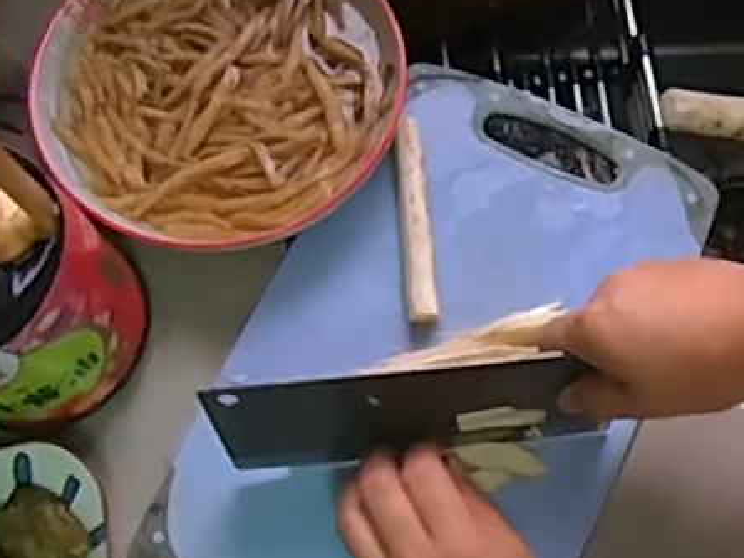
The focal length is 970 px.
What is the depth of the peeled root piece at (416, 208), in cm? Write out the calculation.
Edges: (403, 114), (423, 330)
Actual size ≈ 12.3 cm
Apparent size = √((423 - 403)² + (330 - 114)²) = 217 px
Depth = focal length × actual size / apparent size = 970 × 12.3 / 217 = 55.0 cm
